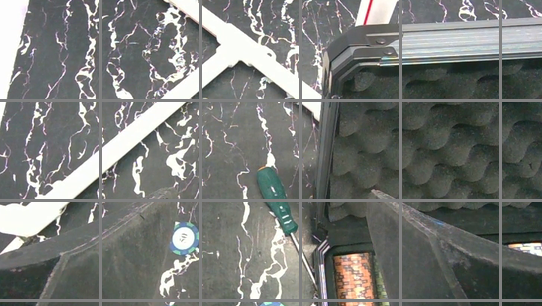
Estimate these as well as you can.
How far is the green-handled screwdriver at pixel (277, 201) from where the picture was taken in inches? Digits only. 15.5
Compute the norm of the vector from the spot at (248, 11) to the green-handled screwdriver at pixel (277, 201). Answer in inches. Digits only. 12.7
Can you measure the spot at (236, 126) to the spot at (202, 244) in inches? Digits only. 6.5
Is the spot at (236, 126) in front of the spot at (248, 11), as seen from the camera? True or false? true
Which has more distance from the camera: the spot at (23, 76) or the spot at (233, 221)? spot at (23, 76)
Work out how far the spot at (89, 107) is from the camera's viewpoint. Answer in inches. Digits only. 18.5
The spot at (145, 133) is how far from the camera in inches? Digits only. 17.4
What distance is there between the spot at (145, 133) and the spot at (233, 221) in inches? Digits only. 6.7
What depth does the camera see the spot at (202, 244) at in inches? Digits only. 15.6
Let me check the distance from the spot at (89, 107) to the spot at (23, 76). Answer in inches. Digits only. 5.0
